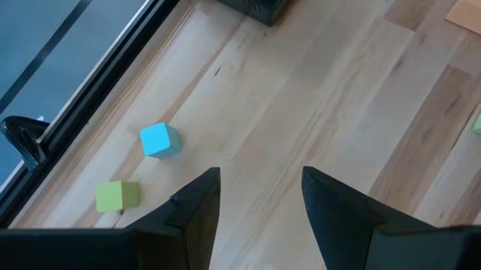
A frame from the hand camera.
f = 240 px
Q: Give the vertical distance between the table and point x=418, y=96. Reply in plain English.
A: Its height is 0.0 cm.
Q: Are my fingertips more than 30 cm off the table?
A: no
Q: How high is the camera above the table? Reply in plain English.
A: It's 26.4 cm up.
